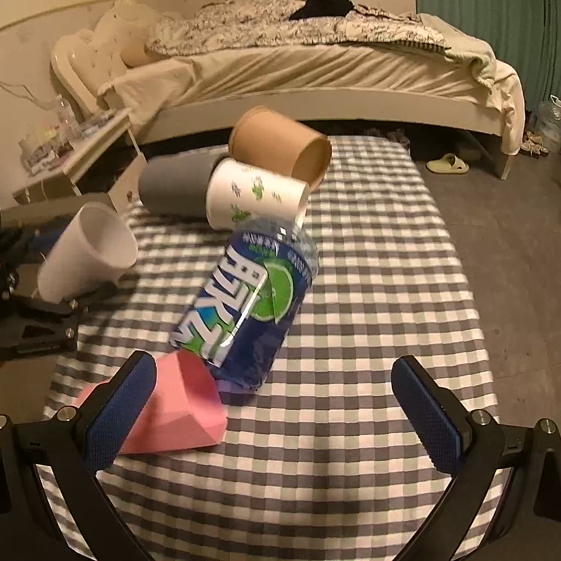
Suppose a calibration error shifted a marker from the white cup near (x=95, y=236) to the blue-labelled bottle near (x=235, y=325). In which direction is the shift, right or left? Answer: right
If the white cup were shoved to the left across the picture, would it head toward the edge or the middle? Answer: the edge
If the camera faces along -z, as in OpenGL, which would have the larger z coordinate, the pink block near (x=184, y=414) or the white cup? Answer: the pink block
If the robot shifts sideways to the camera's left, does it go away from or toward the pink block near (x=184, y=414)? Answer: toward
